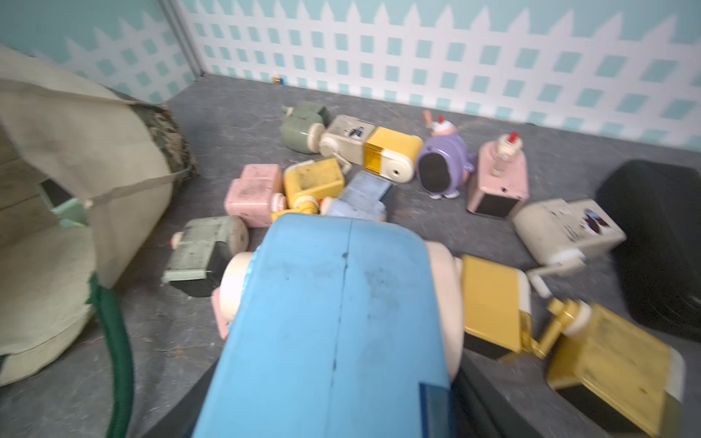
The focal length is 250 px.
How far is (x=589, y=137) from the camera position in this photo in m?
0.452

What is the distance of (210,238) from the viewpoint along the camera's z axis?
28.8cm

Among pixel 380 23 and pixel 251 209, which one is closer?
pixel 251 209

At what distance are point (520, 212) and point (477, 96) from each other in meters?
0.321

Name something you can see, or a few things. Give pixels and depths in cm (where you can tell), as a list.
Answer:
- black case (656, 243)
- blue sharpener (333, 322): 6.6 cm

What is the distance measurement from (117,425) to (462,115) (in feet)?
2.163

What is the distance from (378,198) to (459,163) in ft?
0.409

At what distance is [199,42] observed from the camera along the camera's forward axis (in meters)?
0.709

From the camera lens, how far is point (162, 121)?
37.0 cm

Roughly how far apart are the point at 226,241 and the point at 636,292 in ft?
1.501

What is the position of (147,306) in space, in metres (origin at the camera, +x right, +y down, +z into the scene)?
(-0.246, 0.107, 0.305)

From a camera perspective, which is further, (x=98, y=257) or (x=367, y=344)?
(x=98, y=257)

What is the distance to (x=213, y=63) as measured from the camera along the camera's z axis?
738 millimetres

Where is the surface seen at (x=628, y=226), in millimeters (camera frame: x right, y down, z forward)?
(337, 13, 292)

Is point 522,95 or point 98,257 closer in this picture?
point 98,257

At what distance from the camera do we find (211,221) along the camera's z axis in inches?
11.95

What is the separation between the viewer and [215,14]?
63.4cm

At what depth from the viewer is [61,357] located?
0.904ft
